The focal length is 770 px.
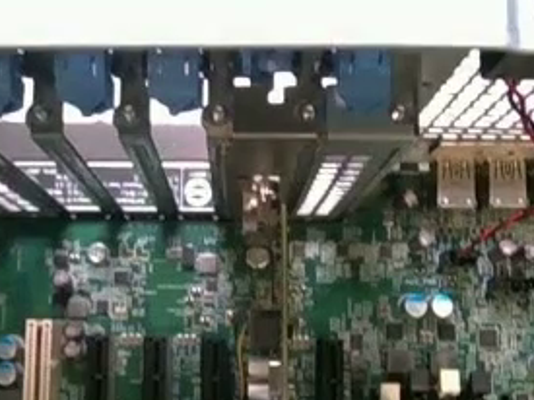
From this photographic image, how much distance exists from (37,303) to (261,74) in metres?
0.145

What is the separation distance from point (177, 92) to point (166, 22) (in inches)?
1.26

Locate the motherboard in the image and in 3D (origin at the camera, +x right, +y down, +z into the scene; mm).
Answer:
(515, 338), at (89, 50, 280)

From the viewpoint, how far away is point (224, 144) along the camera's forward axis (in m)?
0.183

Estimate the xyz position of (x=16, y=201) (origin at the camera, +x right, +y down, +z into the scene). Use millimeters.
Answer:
(-84, 0, 252)

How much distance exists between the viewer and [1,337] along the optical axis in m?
0.271

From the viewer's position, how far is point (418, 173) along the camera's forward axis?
0.920ft

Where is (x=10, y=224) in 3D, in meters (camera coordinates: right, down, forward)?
(-0.096, 0.009, 0.279)

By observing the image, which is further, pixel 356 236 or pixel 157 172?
pixel 356 236

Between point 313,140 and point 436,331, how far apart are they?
12.8 centimetres

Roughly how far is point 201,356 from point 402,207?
0.090m

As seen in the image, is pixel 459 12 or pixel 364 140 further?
pixel 364 140

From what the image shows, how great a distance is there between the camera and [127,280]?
0.908ft

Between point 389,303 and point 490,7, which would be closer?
point 490,7

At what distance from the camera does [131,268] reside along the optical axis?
0.915 ft

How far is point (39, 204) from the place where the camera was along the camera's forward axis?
261 mm

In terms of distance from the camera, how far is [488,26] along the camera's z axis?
139 millimetres

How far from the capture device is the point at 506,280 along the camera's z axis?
0.277 meters
